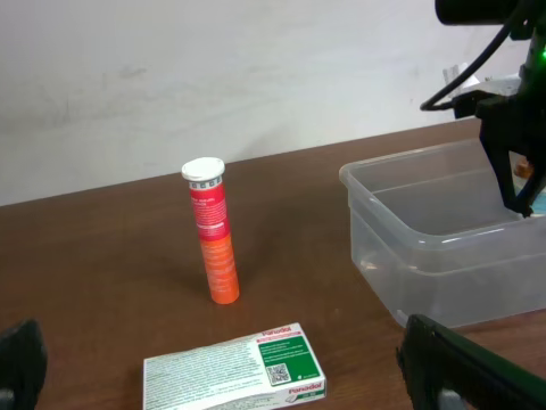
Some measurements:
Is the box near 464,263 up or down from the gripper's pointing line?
Shift down.
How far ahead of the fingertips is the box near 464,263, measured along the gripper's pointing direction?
Close to 13.2 centimetres.
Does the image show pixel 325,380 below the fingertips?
Yes.
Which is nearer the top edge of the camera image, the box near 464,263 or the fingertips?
The box near 464,263 is nearer the top of the camera image than the fingertips.
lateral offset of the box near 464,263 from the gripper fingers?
15.9 centimetres to the right, approximately.
